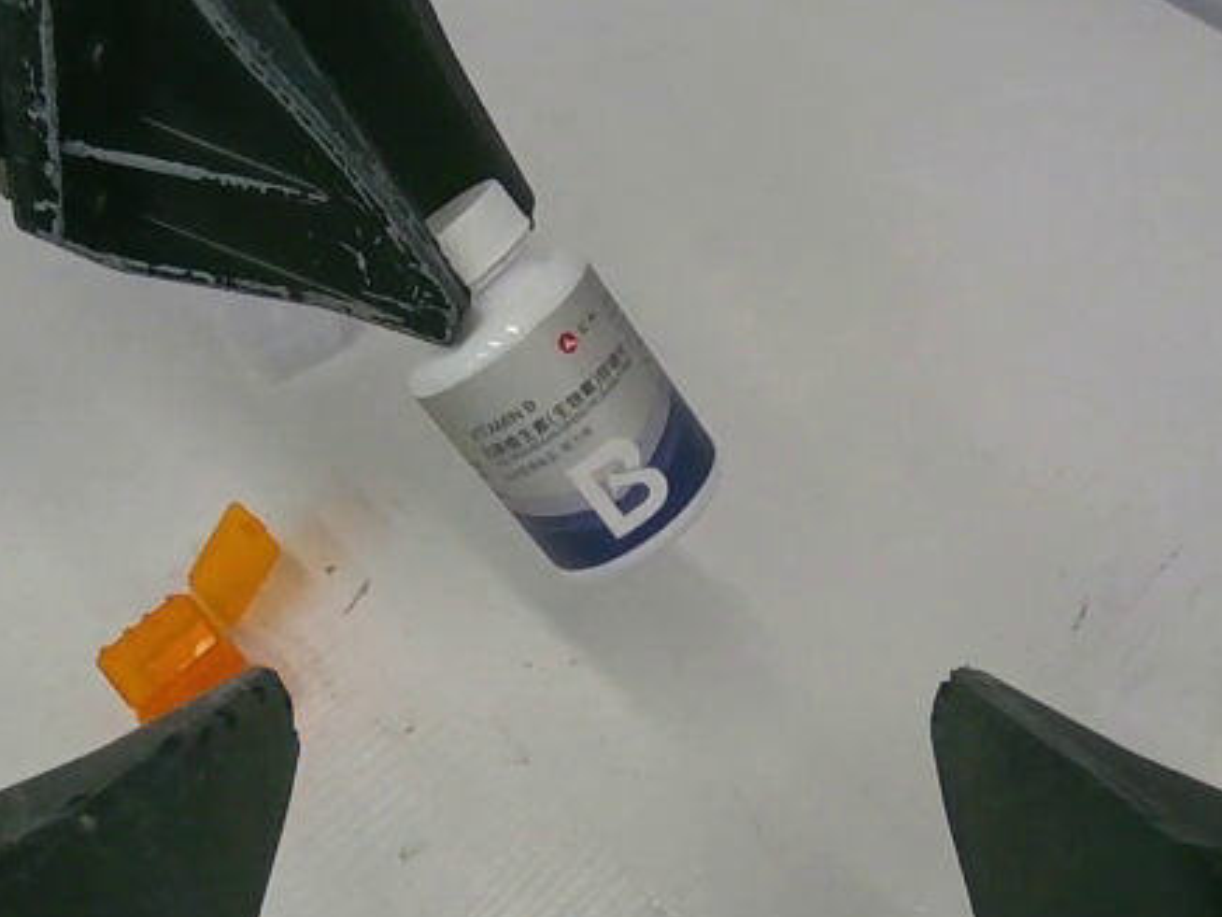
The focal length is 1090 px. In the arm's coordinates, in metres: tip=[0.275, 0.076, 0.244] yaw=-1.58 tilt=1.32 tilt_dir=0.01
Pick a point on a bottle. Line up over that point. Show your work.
Bottle: pixel (550, 394)
Going straight down, the gripper lands at: (658, 911)
Offset right in the image ≈ -0.019 m
Offset up in the image ≈ 0.086 m
Image right, in the arm's axes = (cos(yaw), sin(yaw)) = (cos(-1.58), sin(-1.58)) = (-0.009, -1.000)
Image up, in the arm's axes = (-sin(yaw), cos(yaw)) = (1.000, -0.009)
Move = offset right · image right + offset up · image up = -0.019 · (-0.009, -1.000) + 0.086 · (1.000, -0.009) = (0.086, 0.018) m
New position = tip + move = (0.275, 0.076) + (0.086, 0.018) = (0.361, 0.094) m
Distance to move = √(0.086² + 0.018²) = 0.088 m
Lined up before the move (within 0.02 m)? 0.088 ≥ 0.02, so no
